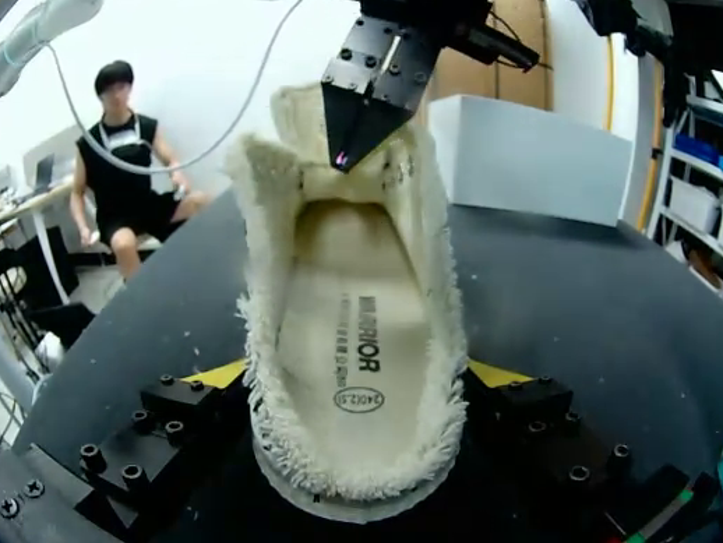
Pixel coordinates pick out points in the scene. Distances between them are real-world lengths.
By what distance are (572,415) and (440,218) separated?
0.080 meters

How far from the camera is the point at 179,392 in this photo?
0.224 ft

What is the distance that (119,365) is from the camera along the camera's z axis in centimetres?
12.2

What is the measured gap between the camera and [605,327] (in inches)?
6.04

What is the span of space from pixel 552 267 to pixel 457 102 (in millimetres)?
223

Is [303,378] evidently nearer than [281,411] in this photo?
No

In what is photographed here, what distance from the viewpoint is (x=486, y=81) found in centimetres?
118.4

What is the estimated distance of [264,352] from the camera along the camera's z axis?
8.6cm

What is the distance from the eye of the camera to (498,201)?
0.355 meters

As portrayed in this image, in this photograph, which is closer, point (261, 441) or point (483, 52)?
point (261, 441)

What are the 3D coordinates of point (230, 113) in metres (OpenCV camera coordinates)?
(-0.722, -0.866, 1.355)

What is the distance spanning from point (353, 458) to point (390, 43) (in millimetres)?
166

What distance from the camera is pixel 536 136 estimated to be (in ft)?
0.985

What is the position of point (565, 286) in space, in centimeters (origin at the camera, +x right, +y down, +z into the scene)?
(16.7, 1.4, 20.0)

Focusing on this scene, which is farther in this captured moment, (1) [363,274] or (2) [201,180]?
(2) [201,180]

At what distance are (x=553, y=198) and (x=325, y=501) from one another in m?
0.423

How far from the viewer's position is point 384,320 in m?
0.135

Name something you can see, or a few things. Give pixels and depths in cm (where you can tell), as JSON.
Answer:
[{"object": "white printed insole", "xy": [359, 341], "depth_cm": 12.4}, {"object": "raised tongue", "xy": [303, 119]}]
